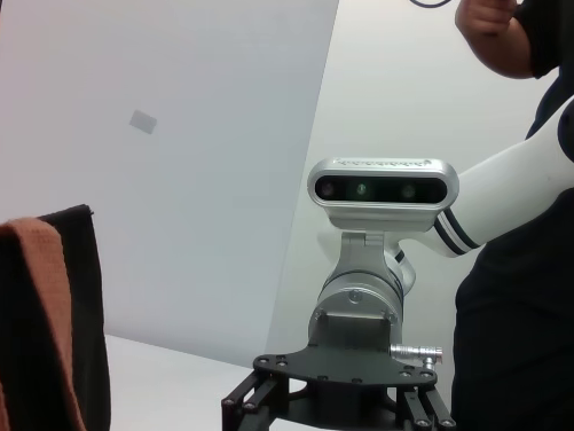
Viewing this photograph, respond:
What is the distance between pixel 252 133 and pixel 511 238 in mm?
376

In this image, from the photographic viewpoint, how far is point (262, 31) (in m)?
0.852

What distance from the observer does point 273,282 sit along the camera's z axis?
87.3 centimetres

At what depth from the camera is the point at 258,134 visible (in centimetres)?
86.3

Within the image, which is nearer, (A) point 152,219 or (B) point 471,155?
(A) point 152,219

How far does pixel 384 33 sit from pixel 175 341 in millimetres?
1208

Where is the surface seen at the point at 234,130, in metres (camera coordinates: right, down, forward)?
(-0.065, -0.106, 0.863)

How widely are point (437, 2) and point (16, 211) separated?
1312mm

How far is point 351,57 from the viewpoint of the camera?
183.2cm

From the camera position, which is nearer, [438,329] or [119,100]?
[119,100]

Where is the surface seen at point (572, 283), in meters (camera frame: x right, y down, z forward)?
(0.355, 0.085, 0.889)

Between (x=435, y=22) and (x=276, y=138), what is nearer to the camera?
(x=276, y=138)

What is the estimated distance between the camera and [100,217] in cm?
86.9

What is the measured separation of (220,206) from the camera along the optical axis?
2.851 ft

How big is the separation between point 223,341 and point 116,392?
0.233m

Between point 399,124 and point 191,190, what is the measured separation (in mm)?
1078

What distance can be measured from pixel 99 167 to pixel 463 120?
1212 mm

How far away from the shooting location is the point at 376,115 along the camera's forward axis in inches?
72.49

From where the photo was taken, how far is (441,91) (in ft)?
6.032

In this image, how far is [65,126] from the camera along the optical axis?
864mm

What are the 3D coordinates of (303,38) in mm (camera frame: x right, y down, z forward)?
(19, -215, 853)
